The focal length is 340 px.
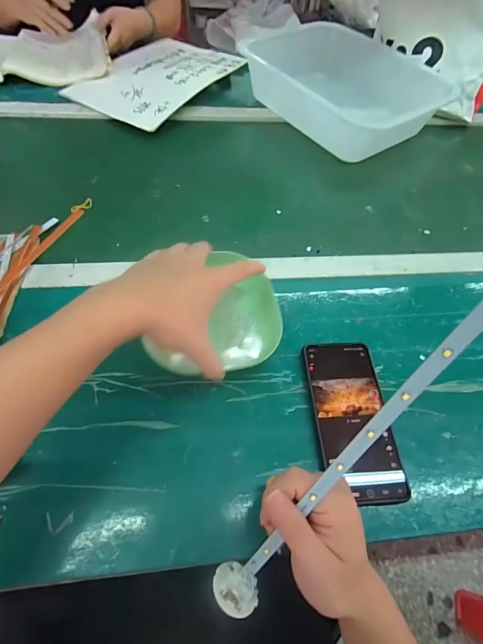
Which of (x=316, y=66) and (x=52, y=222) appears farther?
(x=316, y=66)

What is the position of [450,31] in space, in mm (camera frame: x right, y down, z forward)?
(423, -590, 693)

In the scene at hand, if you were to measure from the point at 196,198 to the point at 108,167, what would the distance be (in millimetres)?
169

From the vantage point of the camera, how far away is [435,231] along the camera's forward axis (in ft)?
1.807

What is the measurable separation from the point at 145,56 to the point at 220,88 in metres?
0.191

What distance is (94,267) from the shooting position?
46.0 centimetres

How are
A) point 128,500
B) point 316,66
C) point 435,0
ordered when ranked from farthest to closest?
1. point 316,66
2. point 435,0
3. point 128,500

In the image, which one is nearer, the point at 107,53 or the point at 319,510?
the point at 319,510

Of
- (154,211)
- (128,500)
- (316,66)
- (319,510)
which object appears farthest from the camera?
(316,66)

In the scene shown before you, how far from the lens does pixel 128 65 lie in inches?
30.21

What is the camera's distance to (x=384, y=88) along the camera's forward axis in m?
0.735

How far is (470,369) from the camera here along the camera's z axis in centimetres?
40.0

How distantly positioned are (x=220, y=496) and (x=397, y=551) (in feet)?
3.032

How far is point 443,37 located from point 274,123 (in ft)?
1.258

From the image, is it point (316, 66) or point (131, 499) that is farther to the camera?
point (316, 66)

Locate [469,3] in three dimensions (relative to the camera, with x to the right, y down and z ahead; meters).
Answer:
(0.441, -0.615, 0.660)

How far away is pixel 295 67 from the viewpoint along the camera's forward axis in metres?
0.790

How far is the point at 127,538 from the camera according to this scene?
0.291 m

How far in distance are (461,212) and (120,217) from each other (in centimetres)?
56.9

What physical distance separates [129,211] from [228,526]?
455 mm

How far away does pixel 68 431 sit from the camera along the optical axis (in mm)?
334

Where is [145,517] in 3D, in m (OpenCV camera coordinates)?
(-0.084, 0.172, 0.300)

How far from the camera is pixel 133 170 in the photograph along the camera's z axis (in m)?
0.590
